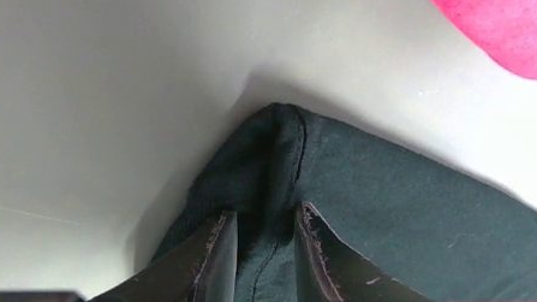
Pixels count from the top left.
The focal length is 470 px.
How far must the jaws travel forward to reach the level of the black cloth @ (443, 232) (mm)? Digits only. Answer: 31
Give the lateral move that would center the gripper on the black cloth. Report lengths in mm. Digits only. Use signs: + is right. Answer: 84
